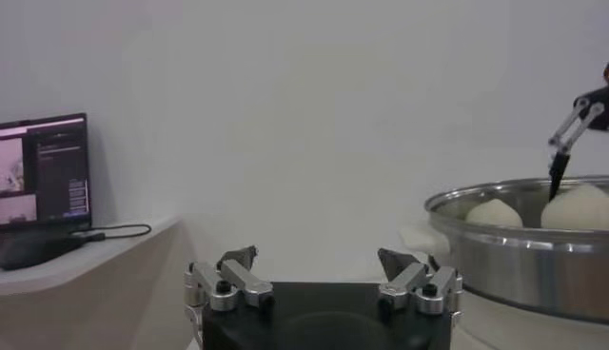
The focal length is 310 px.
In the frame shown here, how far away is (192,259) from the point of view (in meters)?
0.724

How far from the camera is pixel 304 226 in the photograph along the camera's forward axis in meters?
0.699

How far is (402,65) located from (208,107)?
0.429m

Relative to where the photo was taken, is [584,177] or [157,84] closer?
[584,177]

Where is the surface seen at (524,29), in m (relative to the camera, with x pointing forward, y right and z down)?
(0.637, 0.450, -0.301)

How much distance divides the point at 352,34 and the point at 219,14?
292 millimetres

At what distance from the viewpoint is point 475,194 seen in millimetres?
457

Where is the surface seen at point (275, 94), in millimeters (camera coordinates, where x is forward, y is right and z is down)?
(681, -66, -177)

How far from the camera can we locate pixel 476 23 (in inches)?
25.33

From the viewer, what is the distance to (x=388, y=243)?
690 millimetres

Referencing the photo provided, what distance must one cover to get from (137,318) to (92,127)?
46.1 centimetres

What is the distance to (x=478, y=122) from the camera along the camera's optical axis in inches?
25.83

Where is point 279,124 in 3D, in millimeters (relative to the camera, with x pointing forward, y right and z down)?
(685, -58, -114)

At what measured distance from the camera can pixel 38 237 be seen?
19.35 inches

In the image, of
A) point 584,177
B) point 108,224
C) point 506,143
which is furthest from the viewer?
point 108,224

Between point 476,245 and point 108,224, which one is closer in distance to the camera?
point 476,245

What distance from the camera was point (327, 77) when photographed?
26.43 inches

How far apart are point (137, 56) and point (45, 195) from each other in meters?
0.367

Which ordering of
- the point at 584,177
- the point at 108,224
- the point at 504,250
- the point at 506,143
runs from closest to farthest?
the point at 504,250
the point at 584,177
the point at 506,143
the point at 108,224

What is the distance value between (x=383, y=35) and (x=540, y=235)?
0.531 metres

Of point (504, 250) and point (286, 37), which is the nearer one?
point (504, 250)

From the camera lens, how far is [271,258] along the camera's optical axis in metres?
0.710

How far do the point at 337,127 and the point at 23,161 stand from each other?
69.8 cm
